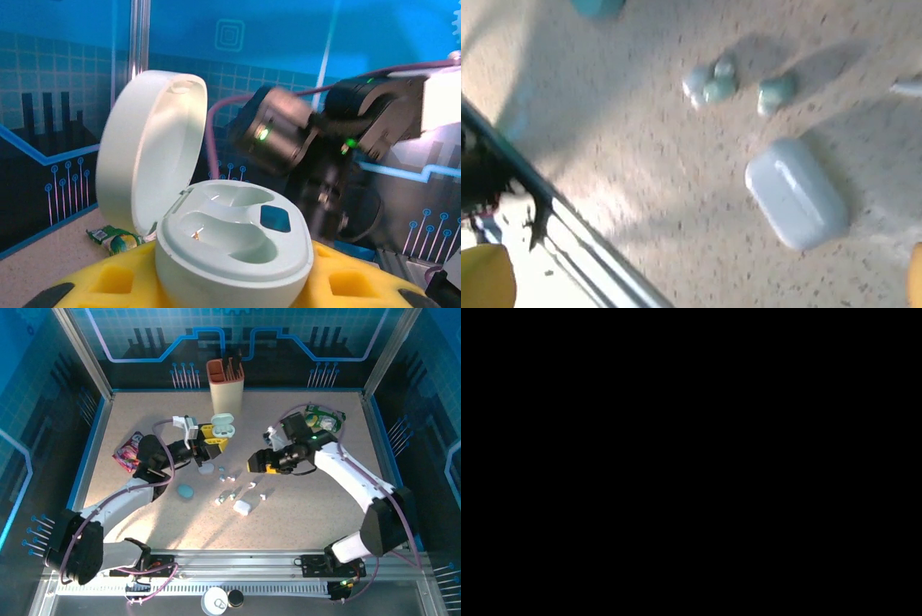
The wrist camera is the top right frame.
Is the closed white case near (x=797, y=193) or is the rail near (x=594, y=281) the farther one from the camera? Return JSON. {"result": "rail"}
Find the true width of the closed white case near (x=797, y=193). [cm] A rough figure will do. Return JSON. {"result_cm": 4}
